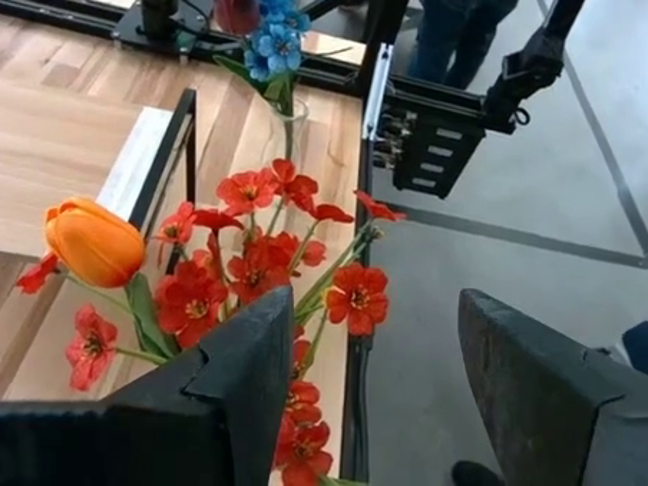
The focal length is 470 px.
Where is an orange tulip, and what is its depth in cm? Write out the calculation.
Position in the image: (96, 243)
Edges: (73, 271), (110, 213)
Size in pixels = sqrt((110 - 73)^2 + (271 - 213)^2) = 69 px
Actual size: about 2.9 cm
Distance = focal length * actual size / size in pixels = 470 * 2.9 / 69 = 19.8 cm
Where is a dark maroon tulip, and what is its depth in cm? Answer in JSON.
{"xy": [237, 6], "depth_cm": 37.2}
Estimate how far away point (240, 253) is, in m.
0.261
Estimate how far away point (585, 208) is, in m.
2.073
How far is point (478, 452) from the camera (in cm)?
132.4
